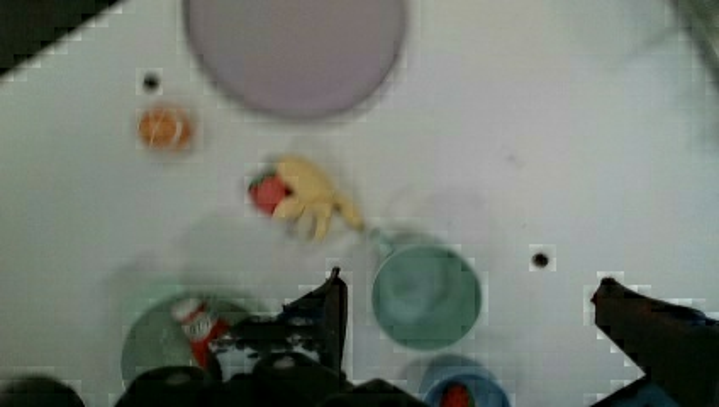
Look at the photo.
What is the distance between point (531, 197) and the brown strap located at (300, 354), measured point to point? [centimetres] I can't find the brown strap in this picture.
